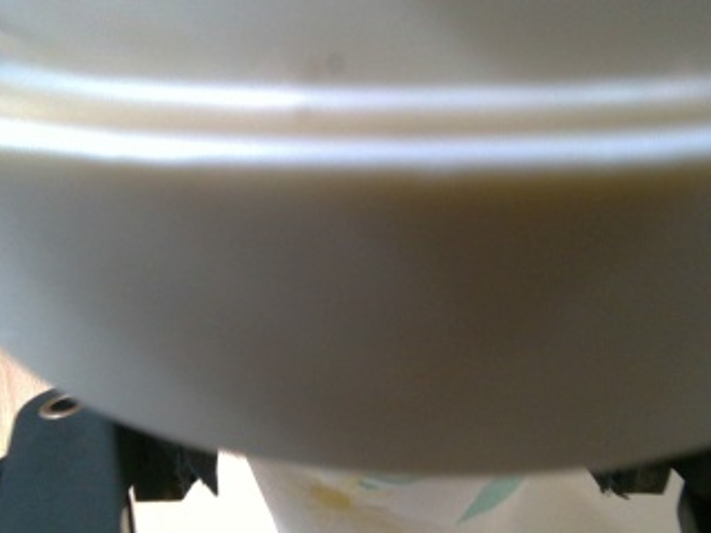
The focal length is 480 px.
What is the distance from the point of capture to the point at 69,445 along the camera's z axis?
0.208 feet

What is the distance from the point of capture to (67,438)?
0.212ft

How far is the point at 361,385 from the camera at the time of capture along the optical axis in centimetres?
5.7

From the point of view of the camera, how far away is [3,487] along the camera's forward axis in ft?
0.184

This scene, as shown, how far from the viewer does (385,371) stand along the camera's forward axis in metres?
0.056

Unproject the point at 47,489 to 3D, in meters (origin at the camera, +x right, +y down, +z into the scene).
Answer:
(-0.037, 0.027, 0.056)

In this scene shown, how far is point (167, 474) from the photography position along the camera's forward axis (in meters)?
0.075

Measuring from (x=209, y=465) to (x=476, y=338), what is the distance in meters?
0.052

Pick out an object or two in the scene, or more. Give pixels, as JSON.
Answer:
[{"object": "lowest paper cup", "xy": [372, 494]}]

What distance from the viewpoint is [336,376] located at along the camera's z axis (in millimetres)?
57

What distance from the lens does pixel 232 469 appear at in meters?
0.211

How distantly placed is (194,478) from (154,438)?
0.034 ft

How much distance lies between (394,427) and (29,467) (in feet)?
0.151

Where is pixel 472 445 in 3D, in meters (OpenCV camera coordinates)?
(0.015, 0.023, 0.061)
